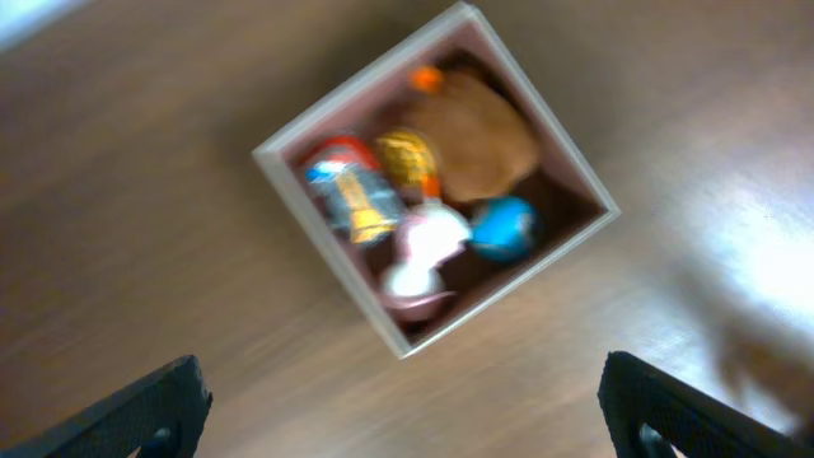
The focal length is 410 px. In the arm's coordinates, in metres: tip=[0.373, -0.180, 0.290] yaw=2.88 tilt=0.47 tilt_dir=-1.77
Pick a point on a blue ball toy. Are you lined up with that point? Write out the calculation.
Blue ball toy: at (504, 222)
Where the gripper would land: (415, 274)
Offset right in the image ≈ 0.073 m
Offset up in the image ≈ 0.045 m
Image right, in the arm's axes = (cos(yaw), sin(yaw)) = (cos(2.88), sin(2.88)) = (-0.966, 0.259)
Image up, in the arm's axes = (-sin(yaw), cos(yaw)) = (-0.259, -0.966)
Move = offset right × image right + offset up × image up = 0.073 × (-0.966, 0.259) + 0.045 × (-0.259, -0.966) = (-0.082, -0.025) m
New position = tip + move = (0.373, -0.180) + (-0.082, -0.025) = (0.291, -0.205) m
Distance to move = √((-0.082)² + (-0.025)²) = 0.086 m
Lined up (within 0.02 m)? 0.086 ≥ 0.02, so no
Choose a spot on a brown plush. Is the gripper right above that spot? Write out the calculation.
Brown plush: at (476, 131)
Where the gripper would land: (415, 274)
Offset right in the image ≈ 0.044 m
Offset up in the image ≈ 0.110 m
Image right, in the arm's axes = (cos(yaw), sin(yaw)) = (cos(2.88), sin(2.88)) = (-0.966, 0.259)
Image up, in the arm's axes = (-sin(yaw), cos(yaw)) = (-0.259, -0.966)
Move = offset right × image right + offset up × image up = 0.044 × (-0.966, 0.259) + 0.110 × (-0.259, -0.966) = (-0.071, -0.095) m
New position = tip + move = (0.373, -0.180) + (-0.071, -0.095) = (0.302, -0.275) m
Distance to move = √((-0.071)² + (-0.095)²) = 0.119 m
Lined up (within 0.02 m)? 0.119 ≥ 0.02, so no
